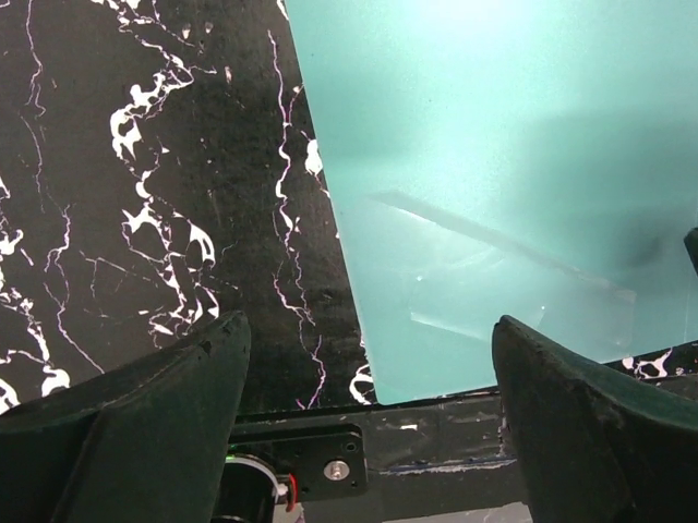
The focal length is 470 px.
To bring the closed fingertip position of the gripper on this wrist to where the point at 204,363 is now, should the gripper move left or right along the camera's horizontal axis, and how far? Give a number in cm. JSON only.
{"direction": "left", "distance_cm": 4.1}

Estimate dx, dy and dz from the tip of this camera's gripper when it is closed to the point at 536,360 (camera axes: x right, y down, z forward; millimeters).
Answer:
(38, 4, -40)

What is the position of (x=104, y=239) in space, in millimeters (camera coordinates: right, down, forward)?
(-148, -14, 295)

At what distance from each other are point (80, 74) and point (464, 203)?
0.225m

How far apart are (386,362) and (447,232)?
105mm

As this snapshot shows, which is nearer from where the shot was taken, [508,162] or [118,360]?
[508,162]

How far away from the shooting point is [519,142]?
27.4cm

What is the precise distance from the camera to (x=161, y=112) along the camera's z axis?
0.266 m

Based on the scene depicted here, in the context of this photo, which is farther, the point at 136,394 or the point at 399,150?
the point at 399,150

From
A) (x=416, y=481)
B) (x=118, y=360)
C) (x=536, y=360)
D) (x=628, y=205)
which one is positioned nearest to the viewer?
(x=536, y=360)

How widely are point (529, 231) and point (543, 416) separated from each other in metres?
0.214

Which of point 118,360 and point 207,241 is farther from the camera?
point 118,360

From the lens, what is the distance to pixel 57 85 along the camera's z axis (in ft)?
0.851

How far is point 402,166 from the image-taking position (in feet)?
0.916

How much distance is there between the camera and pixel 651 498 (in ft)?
0.204

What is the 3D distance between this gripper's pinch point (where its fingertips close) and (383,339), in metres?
0.183

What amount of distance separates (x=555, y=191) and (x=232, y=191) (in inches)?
7.75

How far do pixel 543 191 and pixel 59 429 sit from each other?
0.923 ft

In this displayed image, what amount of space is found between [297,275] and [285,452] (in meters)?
0.153

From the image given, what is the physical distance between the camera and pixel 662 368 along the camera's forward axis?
0.345m

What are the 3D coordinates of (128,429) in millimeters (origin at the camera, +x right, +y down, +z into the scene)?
(-36, 28, 80)

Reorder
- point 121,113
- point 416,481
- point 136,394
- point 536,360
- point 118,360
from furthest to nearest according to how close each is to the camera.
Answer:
point 416,481 > point 118,360 > point 121,113 > point 536,360 > point 136,394

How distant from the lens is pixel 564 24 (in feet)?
0.815

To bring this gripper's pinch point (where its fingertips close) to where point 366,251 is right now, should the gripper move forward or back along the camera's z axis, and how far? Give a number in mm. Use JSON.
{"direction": "forward", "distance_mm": 152}

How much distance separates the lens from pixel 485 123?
0.270m

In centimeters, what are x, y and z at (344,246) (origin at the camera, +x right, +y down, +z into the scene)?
(-0.2, -0.9, 29.9)

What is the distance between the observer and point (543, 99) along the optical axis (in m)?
0.264
